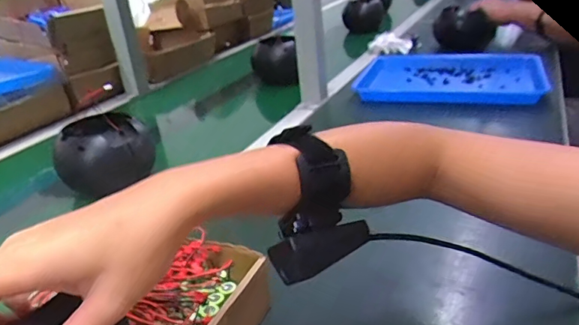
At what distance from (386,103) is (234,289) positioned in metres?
0.607

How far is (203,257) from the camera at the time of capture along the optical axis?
0.400 metres

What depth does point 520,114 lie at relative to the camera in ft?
2.621

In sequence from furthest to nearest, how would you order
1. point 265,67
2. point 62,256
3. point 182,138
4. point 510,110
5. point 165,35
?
point 182,138
point 165,35
point 265,67
point 510,110
point 62,256

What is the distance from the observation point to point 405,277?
1.386 feet

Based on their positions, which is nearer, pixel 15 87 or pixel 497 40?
pixel 15 87

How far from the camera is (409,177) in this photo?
1.158 ft

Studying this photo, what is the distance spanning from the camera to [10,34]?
3.150 feet

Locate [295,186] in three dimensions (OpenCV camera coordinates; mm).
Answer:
(3, 15, 297)

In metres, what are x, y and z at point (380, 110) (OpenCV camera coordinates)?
(0.175, -0.100, 0.919)

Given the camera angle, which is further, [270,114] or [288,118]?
[270,114]

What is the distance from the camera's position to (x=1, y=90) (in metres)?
0.834

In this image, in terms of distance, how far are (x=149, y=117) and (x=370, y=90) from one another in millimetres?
587

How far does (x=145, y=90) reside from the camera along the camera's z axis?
3.599 ft

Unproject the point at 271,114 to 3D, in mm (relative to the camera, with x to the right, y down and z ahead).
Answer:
(-45, -115, 1160)

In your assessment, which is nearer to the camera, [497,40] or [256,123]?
[497,40]

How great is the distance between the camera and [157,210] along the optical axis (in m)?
0.243

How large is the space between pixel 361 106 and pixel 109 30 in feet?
1.876

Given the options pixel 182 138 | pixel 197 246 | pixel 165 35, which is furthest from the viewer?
pixel 182 138

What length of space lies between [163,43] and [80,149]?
2.813 ft

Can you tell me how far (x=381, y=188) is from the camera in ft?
1.160

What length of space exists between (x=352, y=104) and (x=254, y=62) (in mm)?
286

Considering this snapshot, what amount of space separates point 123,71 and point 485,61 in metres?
0.784
